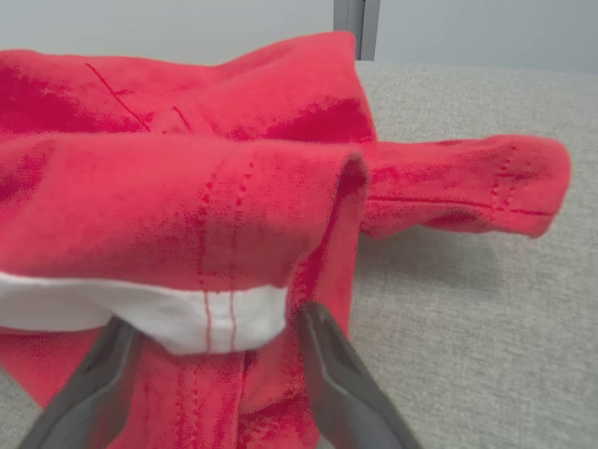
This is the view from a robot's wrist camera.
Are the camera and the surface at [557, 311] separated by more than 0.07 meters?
yes
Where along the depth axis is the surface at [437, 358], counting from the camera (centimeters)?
roughly 12.5 centimeters
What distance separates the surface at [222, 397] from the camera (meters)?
roughly 0.095 meters
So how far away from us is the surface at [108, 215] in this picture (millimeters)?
roughly 78 millimeters
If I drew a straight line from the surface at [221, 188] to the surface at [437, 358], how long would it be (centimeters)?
roughly 8.5 centimeters
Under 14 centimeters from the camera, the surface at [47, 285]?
yes
